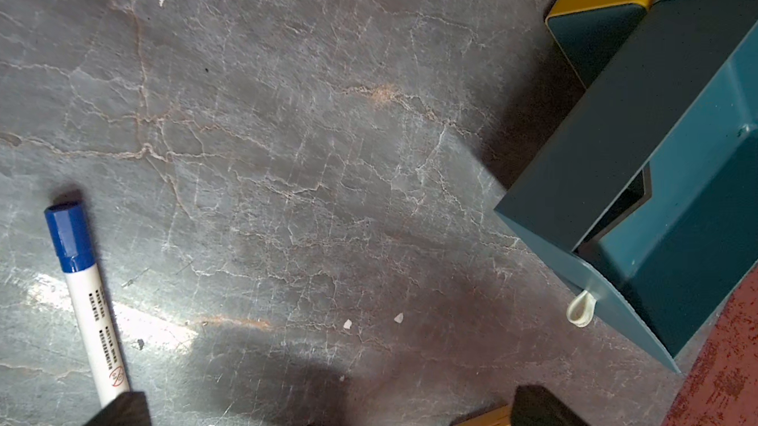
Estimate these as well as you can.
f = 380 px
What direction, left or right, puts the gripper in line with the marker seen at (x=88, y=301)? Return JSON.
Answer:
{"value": "left"}
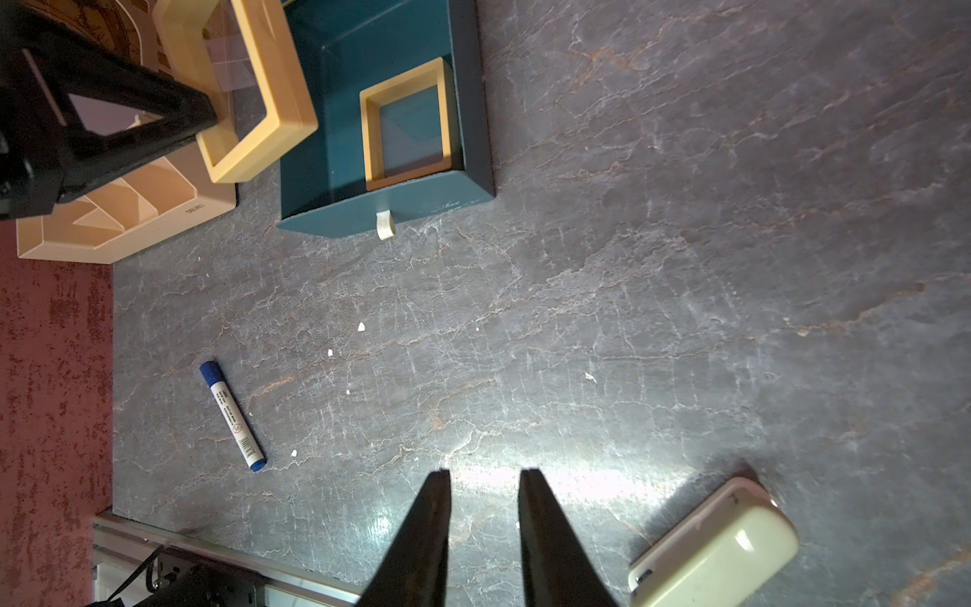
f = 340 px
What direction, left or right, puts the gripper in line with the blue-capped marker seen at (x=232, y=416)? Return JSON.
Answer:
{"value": "left"}
